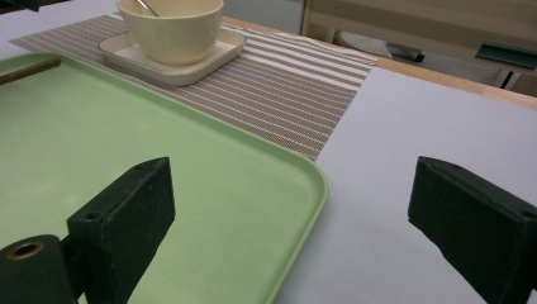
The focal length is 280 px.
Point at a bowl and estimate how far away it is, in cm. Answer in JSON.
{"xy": [174, 36], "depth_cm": 29.6}
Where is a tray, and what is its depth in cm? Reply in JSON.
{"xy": [86, 123], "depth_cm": 25.1}
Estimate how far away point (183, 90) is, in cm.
30.7
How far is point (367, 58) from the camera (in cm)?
41.9
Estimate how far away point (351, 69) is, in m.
0.377
